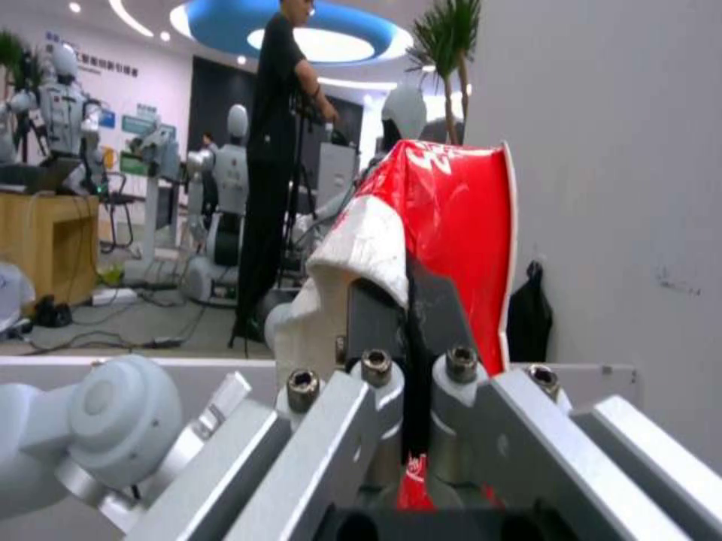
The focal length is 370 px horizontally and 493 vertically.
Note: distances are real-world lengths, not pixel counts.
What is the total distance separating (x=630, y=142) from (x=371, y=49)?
4748 mm

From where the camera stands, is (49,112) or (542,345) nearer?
(542,345)

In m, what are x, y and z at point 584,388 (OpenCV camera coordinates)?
(0.659, 0.262, 1.088)

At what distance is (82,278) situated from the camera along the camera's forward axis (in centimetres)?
220.6

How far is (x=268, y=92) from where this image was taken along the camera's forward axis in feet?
6.59

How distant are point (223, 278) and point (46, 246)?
3.101 ft

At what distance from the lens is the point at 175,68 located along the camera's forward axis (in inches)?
224.64

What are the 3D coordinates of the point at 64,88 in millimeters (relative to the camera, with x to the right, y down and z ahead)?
(-2275, -1045, 2763)

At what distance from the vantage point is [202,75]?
5.81 meters

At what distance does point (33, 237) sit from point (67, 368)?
1.70 metres

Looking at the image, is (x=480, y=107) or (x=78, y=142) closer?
(x=480, y=107)

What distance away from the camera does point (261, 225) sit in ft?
6.80

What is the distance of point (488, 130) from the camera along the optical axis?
6.502ft

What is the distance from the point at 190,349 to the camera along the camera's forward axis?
1901 mm

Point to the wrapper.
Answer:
[451,225]

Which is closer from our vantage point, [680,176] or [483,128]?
[680,176]

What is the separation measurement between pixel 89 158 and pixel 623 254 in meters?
3.36

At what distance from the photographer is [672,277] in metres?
1.14
